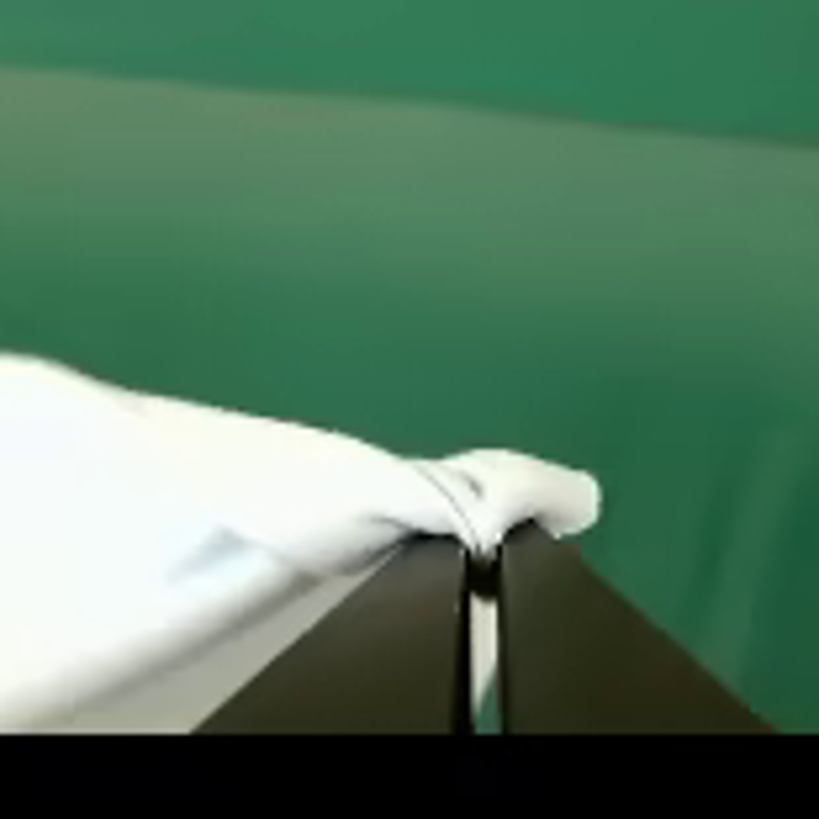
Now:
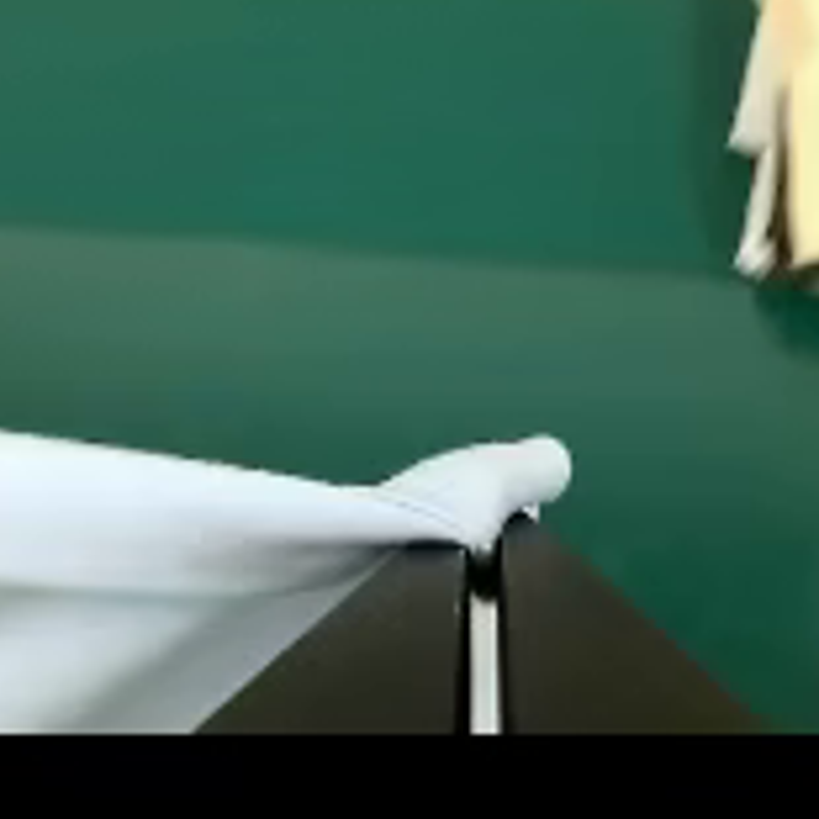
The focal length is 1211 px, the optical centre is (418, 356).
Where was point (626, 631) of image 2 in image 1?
on the gripper
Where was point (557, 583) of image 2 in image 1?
on the gripper
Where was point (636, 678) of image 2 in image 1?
on the gripper
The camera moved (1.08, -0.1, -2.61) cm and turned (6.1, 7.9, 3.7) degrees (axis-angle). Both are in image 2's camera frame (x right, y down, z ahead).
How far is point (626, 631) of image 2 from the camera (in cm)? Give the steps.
Same point in image 1: it moves with the camera, so can't triangulate
Depth by eye ≈ 12.6 cm
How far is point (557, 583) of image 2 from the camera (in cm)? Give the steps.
Same point in image 1: it moves with the camera, so can't triangulate
Depth by eye ≈ 14.0 cm
